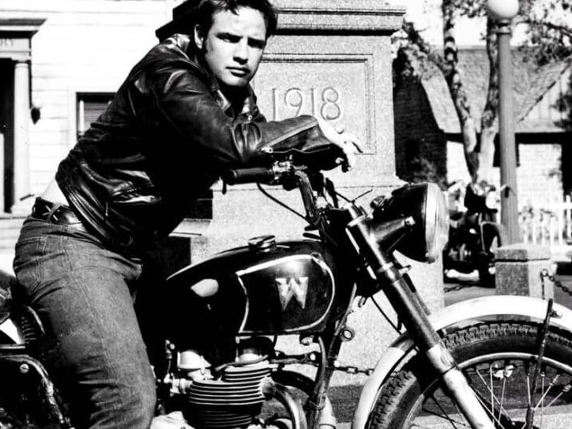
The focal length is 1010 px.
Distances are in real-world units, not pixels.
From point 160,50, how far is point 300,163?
0.57m

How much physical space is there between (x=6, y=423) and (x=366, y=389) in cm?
120

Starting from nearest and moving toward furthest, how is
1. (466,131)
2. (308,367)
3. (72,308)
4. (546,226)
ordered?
1. (72,308)
2. (308,367)
3. (546,226)
4. (466,131)

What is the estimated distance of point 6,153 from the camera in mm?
21238

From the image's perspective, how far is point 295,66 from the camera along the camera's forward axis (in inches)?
238

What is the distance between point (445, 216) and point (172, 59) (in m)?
0.95

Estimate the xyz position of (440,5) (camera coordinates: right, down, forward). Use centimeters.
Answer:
(386, -522, 2544)

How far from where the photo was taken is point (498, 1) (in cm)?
1334

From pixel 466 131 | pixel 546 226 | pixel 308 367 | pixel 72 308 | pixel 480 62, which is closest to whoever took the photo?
pixel 72 308

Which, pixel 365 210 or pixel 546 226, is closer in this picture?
pixel 365 210

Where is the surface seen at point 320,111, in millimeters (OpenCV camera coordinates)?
(206, -618, 6083)

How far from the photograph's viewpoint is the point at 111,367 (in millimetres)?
3020

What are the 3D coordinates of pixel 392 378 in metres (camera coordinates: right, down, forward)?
(0.33, 0.51, 3.16)

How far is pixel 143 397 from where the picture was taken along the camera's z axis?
9.98 ft

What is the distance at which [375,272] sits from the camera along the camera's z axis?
307cm

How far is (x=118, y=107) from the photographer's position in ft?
10.2

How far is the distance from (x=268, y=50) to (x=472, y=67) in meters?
33.1

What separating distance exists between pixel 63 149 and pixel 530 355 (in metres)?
19.0

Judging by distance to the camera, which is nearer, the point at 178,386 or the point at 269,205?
the point at 178,386

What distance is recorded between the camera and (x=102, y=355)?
9.91 feet

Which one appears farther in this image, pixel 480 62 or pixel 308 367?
pixel 480 62

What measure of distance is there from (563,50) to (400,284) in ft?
81.8

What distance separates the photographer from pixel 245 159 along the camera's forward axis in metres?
2.89
